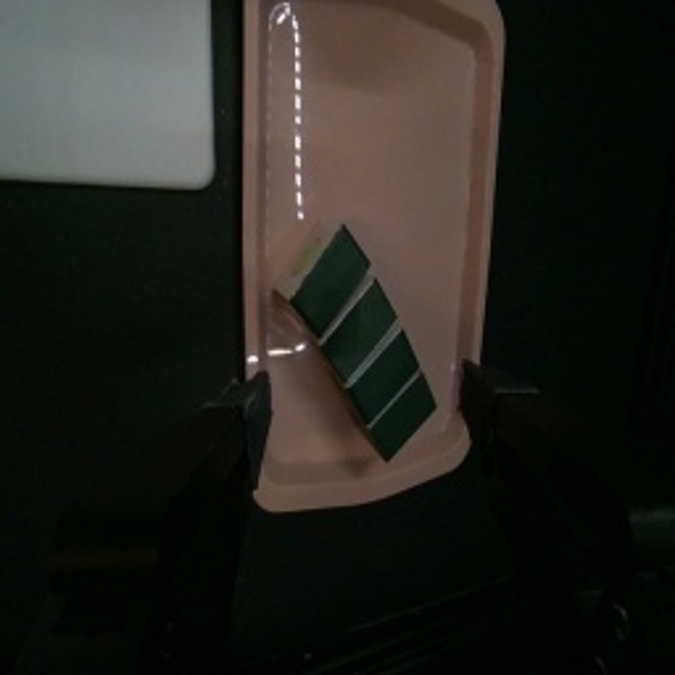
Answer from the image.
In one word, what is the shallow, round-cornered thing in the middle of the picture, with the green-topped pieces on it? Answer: Tray
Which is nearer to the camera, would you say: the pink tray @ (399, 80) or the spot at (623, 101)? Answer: pink tray @ (399, 80)
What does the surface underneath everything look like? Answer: It is a very dark, nearly black surface in dim light.
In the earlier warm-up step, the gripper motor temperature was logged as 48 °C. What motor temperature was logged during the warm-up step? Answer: 48 °C
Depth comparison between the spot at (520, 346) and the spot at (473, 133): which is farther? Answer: spot at (520, 346)
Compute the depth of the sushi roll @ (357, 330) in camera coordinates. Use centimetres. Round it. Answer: 21
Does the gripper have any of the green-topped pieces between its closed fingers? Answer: No, its fingers are open
